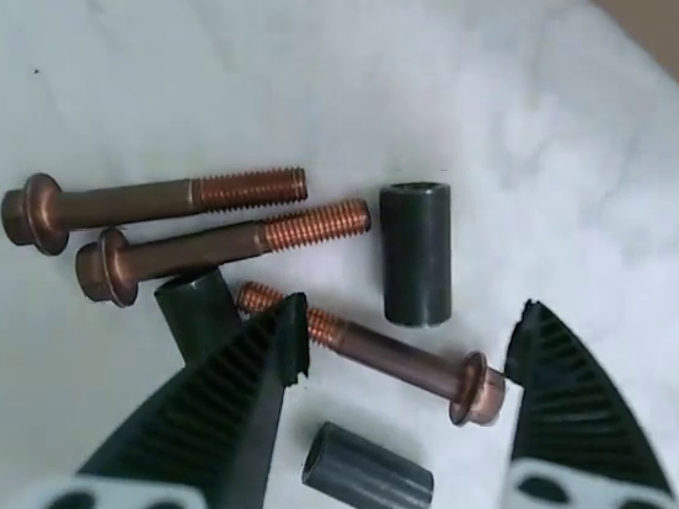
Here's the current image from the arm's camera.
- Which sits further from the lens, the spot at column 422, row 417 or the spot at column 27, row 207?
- Of the spot at column 27, row 207 and the spot at column 422, row 417, the one farther from the camera is the spot at column 422, row 417.
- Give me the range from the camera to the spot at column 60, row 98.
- The range from the camera to the spot at column 60, row 98 is 0.148 meters.
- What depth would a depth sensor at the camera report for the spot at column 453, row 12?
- From the lens, the spot at column 453, row 12 is about 0.138 meters away.
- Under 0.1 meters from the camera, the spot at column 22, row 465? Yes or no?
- No
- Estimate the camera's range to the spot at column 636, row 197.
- From the lens, the spot at column 636, row 197 is about 0.144 meters away.
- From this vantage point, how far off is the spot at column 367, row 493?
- Measured from the camera, the spot at column 367, row 493 is 0.153 meters away.
